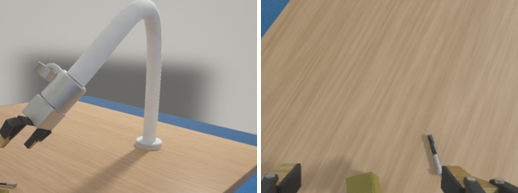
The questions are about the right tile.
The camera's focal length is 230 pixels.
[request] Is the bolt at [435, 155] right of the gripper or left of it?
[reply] Right
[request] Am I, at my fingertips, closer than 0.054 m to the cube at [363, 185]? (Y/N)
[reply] N
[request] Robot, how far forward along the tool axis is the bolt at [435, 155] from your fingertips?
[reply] 9.4 cm
